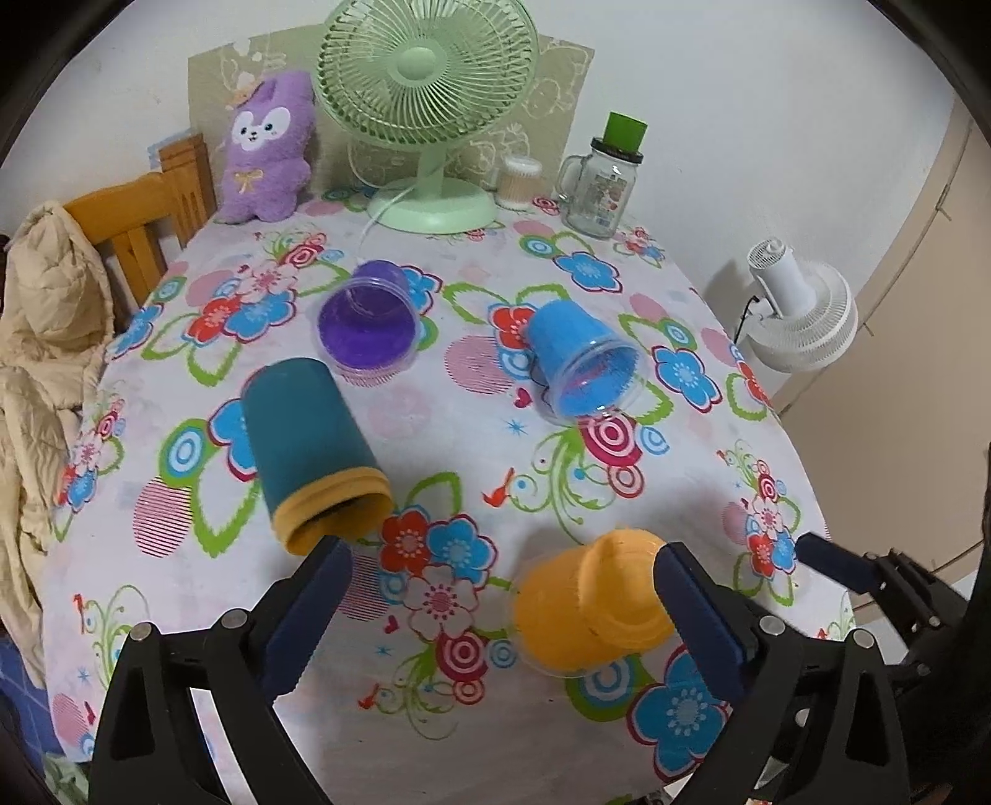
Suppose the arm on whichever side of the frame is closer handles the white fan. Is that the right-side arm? yes
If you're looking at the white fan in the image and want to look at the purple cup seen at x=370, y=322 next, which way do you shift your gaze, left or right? left
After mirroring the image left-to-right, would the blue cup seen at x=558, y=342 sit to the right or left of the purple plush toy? left
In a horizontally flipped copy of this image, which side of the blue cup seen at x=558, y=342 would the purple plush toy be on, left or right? right
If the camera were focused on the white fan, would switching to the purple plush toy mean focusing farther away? no
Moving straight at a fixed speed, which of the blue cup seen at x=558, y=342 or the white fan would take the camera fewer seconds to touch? the blue cup
